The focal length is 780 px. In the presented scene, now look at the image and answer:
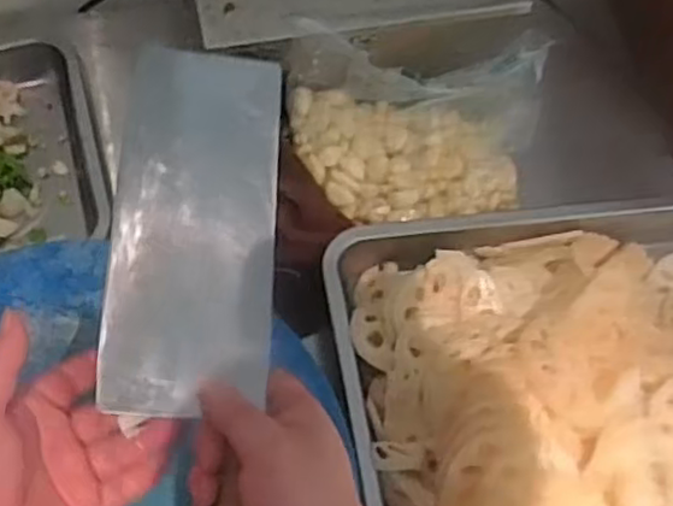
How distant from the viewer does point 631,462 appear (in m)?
0.66

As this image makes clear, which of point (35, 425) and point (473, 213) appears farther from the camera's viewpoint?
point (473, 213)

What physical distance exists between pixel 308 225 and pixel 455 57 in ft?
0.66

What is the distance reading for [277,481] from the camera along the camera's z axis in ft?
1.25

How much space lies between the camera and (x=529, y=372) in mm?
599

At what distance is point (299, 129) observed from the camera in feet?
2.34

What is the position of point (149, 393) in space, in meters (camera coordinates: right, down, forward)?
(-0.101, 0.076, 0.411)

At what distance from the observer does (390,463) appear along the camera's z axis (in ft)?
2.00

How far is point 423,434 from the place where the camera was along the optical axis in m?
0.61

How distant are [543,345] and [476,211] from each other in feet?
0.54

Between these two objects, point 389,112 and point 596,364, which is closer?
point 596,364

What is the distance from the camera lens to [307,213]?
0.71 m

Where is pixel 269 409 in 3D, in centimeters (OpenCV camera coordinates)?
(-3.7, 8.6, 42.4)

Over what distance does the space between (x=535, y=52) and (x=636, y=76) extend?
0.35m

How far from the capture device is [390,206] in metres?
0.72

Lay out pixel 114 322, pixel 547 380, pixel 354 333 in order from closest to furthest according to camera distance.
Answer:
pixel 114 322, pixel 547 380, pixel 354 333

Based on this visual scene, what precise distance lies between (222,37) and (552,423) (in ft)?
1.31

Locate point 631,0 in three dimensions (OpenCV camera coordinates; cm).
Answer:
(30.7, -26.3, 93.3)

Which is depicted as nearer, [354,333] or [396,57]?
[354,333]

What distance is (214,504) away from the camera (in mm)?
392

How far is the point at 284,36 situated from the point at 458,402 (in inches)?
12.72

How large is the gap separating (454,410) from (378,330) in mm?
95

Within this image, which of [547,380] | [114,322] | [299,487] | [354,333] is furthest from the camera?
[354,333]
